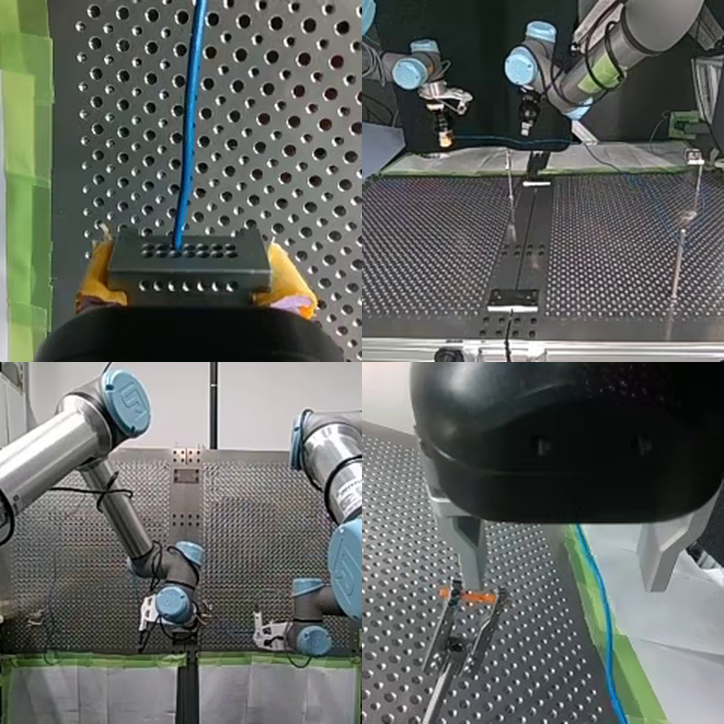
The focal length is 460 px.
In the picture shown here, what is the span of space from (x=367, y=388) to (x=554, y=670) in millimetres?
950

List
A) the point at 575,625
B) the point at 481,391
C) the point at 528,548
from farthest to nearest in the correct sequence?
the point at 528,548, the point at 575,625, the point at 481,391

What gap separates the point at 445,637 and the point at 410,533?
340mm

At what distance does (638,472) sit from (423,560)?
465 mm

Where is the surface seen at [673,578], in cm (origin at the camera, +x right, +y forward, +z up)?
(21.3, 75.5, -5.8)

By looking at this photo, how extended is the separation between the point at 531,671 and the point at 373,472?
15.35 inches

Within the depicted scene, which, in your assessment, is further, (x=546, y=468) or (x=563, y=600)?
(x=563, y=600)

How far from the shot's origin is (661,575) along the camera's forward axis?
0.539 feet

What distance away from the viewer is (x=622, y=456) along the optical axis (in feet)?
0.273

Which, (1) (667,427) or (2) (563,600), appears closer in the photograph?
(1) (667,427)

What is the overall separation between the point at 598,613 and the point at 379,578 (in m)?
0.259

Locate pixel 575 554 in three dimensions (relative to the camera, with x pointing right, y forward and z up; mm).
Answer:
(47, 671, -17)

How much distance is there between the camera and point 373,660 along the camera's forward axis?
1.250 ft

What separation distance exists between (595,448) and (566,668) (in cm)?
40.3

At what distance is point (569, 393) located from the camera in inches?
2.94

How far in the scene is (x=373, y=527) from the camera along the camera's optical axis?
54.4cm

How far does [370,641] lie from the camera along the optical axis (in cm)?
40.1

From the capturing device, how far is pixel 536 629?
0.493m

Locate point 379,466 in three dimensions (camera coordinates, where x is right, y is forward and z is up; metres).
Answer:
(-0.243, 0.681, 0.113)

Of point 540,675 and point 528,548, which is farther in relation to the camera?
point 528,548

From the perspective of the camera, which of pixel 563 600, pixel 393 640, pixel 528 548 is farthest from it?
pixel 528 548

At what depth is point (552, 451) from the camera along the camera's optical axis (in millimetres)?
82

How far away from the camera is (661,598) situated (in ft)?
2.195
